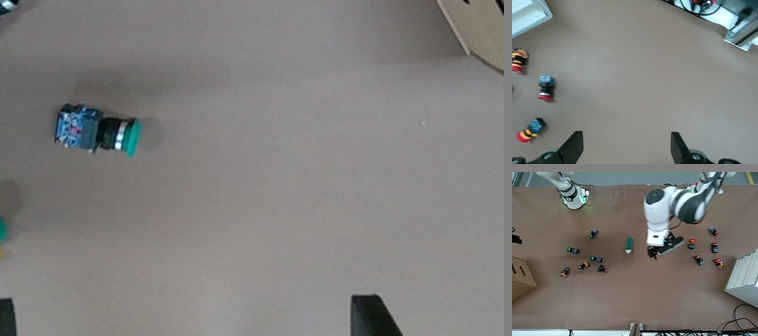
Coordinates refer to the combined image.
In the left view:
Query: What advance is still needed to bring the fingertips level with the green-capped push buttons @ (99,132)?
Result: 394mm
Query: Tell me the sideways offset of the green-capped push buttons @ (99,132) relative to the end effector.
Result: left by 104mm
